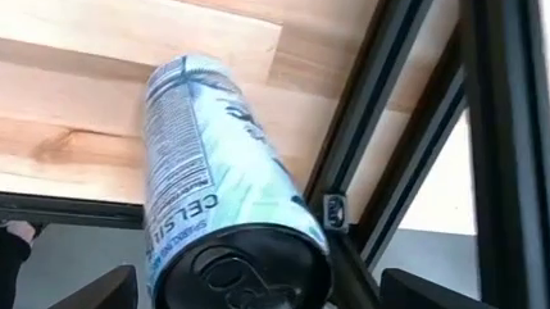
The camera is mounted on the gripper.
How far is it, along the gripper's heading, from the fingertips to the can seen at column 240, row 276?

Approx. 0.7 cm

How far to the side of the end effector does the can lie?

0.8 cm left

